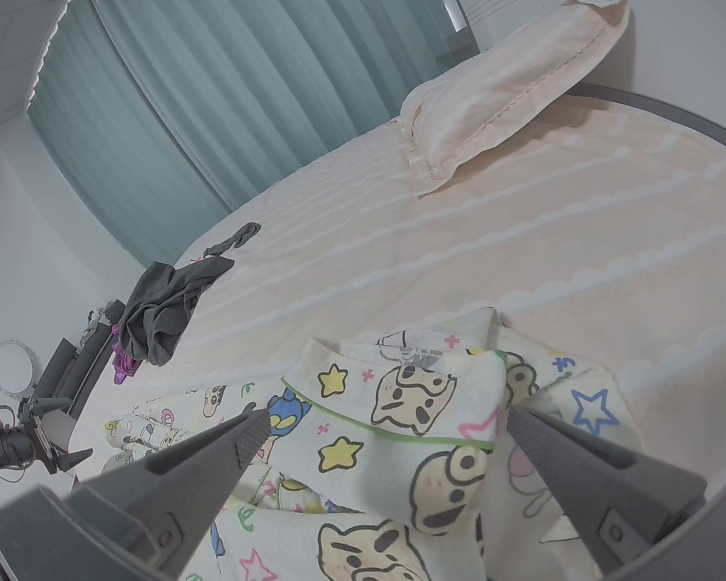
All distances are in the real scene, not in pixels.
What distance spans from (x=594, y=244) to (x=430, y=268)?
142 mm

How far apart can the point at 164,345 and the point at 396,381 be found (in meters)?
0.501

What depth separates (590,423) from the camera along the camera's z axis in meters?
0.084

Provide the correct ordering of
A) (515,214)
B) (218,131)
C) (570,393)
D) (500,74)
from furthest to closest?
(218,131) → (500,74) → (515,214) → (570,393)

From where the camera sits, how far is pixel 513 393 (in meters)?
0.107

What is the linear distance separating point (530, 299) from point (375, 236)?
0.198 m

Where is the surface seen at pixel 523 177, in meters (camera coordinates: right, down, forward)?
(0.189, -0.135, 0.248)

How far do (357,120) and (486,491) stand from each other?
5.124 feet

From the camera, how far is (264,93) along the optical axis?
1154mm

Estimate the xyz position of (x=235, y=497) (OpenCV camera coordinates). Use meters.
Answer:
(-0.102, 0.159, 0.150)

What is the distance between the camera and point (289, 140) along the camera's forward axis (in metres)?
1.341

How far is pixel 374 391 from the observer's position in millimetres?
142

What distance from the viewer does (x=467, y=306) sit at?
0.583 feet

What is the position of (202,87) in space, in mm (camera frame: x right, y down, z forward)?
(-986, -1202, 1108)

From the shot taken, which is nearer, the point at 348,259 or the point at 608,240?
the point at 608,240

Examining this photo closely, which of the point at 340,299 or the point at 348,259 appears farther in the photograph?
the point at 348,259

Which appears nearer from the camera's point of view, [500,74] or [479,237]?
[479,237]

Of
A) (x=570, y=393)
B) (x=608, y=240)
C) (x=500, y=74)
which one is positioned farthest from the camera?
(x=500, y=74)

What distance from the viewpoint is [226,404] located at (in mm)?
236

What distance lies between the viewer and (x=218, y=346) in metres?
0.331

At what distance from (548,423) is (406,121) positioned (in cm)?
73.2

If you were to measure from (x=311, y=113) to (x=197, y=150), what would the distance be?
0.839 meters

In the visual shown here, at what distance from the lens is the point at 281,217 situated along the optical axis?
629mm
